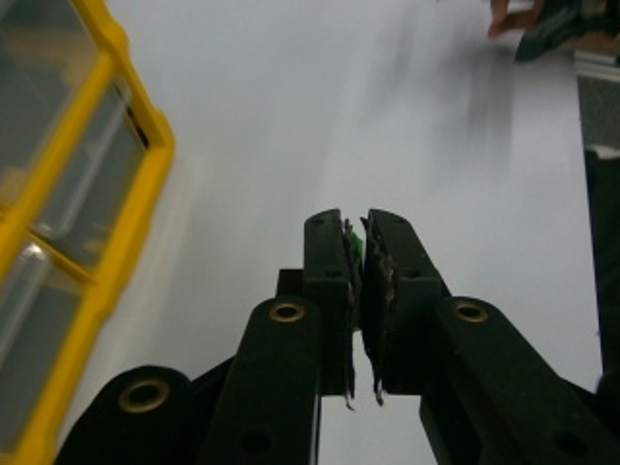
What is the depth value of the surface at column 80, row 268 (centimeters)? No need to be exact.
about 27 cm
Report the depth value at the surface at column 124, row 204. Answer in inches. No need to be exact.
about 13 in
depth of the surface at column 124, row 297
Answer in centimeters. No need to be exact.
about 31 cm
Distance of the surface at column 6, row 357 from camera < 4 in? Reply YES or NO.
NO
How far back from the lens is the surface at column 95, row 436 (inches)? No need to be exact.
about 2 in
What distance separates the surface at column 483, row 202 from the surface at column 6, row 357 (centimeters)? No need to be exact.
about 34 cm
